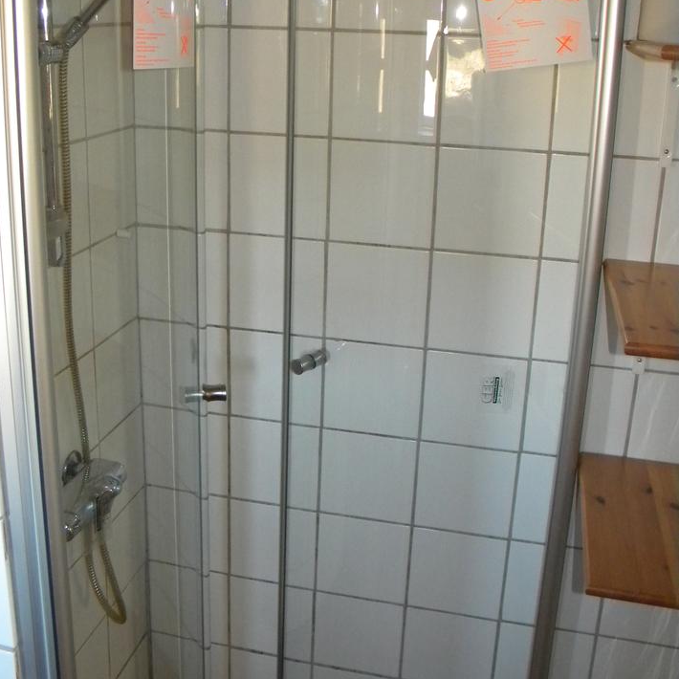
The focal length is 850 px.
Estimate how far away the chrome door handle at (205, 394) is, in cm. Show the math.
Edges: (184, 394), (227, 393)
Real size: about 7.8 cm
Size in the image = sqrt((227 - 184)^2 + (394 - 393)^2) = 43 px
Depth = focal length * real size / size in the image = 850 * 7.8 / 43 = 154.2 cm
